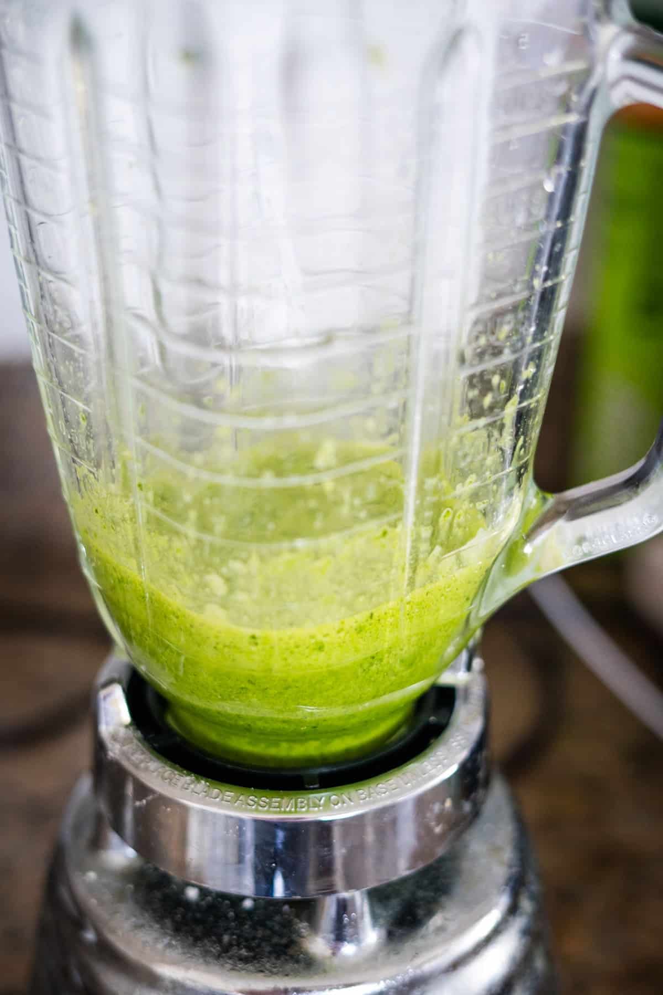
depth to the black rubber gasket at (287, 777): 426 millimetres
distance from camera to the spot at pixel (345, 727): 422 millimetres
the spot at pixel (112, 316) camera distance: 380 millimetres
range to the spot at pixel (242, 401): 388 millimetres
camera-to-spot at pixel (385, 105) distance: 355 millimetres
the black rubber gasket at (287, 777) distance from the spot at pixel (112, 316): 126 millimetres
